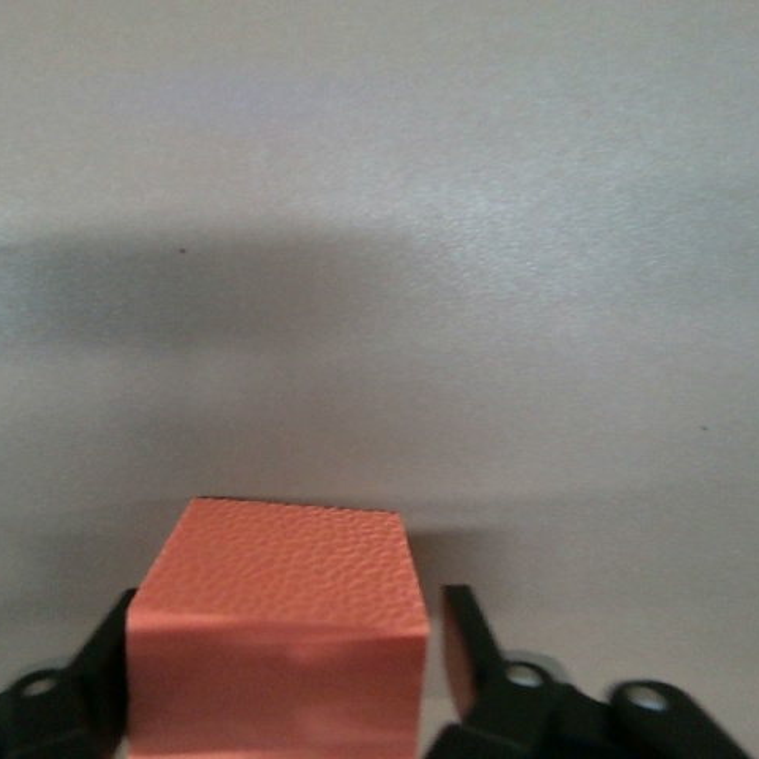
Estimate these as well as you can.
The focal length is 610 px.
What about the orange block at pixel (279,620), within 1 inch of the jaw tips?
Nope.
